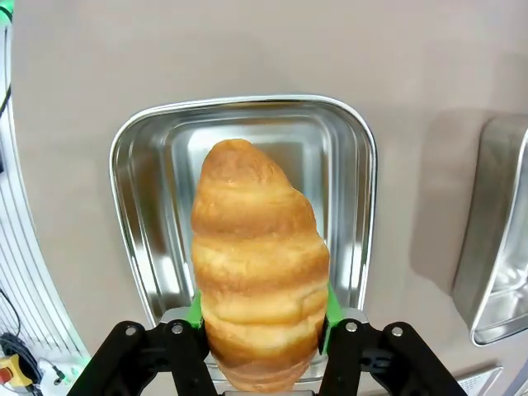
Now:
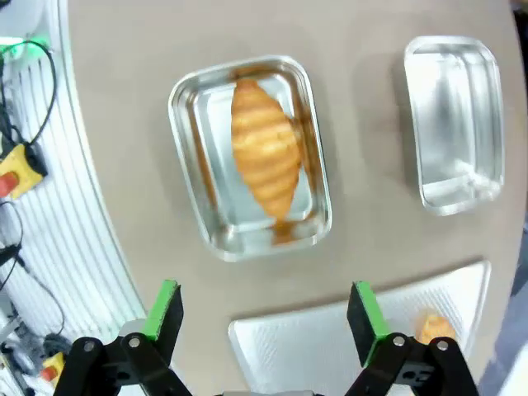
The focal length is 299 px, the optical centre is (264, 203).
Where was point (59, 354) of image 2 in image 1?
[15, 356]
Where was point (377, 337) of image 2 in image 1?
on the gripper
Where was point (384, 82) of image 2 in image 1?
[468, 154]
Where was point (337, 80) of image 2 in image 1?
[406, 140]
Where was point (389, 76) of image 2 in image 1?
[477, 147]
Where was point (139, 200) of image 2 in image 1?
[84, 260]
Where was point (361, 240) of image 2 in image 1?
hidden
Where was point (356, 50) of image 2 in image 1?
[444, 98]
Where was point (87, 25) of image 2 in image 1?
out of view
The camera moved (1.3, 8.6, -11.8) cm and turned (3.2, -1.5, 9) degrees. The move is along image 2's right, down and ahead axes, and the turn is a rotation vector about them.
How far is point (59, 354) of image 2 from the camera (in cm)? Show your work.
In image 1: (15, 356)
Lens distortion: too large to triangulate
Depth by eye ≈ 57.2 cm
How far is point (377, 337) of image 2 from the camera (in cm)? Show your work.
In image 1: it moves with the camera, so can't triangulate
Depth by eye ≈ 9.3 cm
